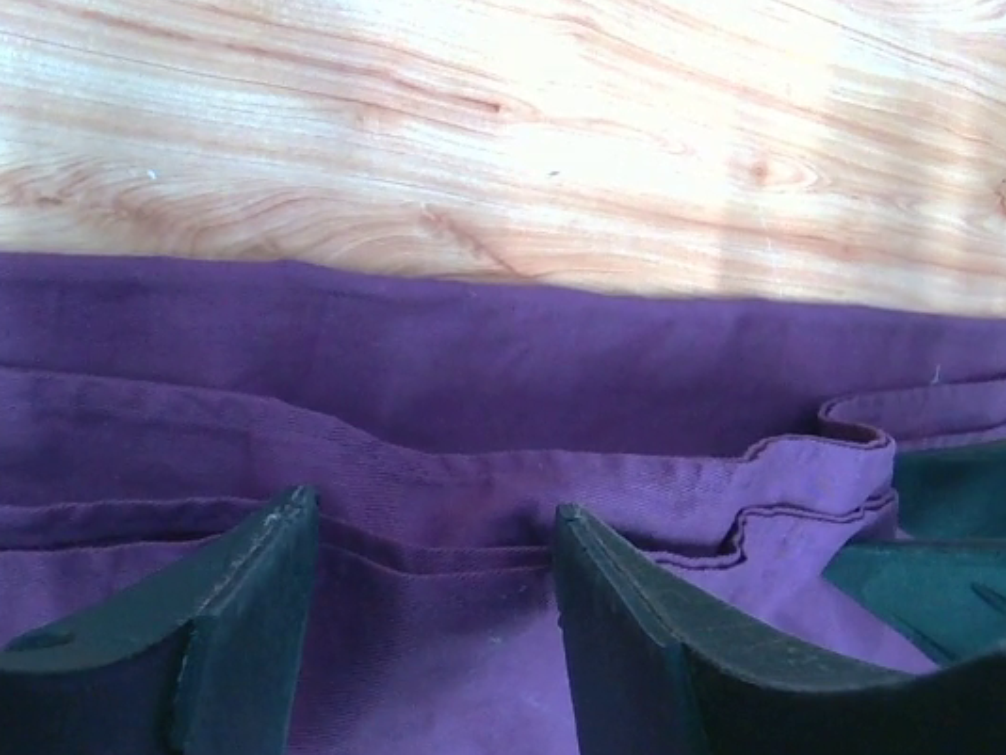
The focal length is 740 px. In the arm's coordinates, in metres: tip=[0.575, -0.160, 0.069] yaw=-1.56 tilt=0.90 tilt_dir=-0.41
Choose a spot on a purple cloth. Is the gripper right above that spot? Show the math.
Purple cloth: pixel (44, 424)
Spot straight below the gripper: (384, 488)
Error right in the image ≈ -0.071 m
Error up in the image ≈ 0.015 m
Image right, in the arm's axes = (cos(yaw), sin(yaw)) = (cos(-1.56), sin(-1.56)) = (0.011, -1.000)
Image up, in the arm's axes = (-sin(yaw), cos(yaw)) = (1.000, 0.011)
Move = error right × image right + error up × image up = -0.071 × (0.011, -1.000) + 0.015 × (1.000, 0.011) = (0.014, 0.071) m
Target = tip + move = (0.575, -0.160) + (0.014, 0.071) = (0.589, -0.089) m
Length of the move = √(0.014² + 0.071²) = 0.072 m
Lined up (within 0.02 m)? 0.072 ≥ 0.02, so no
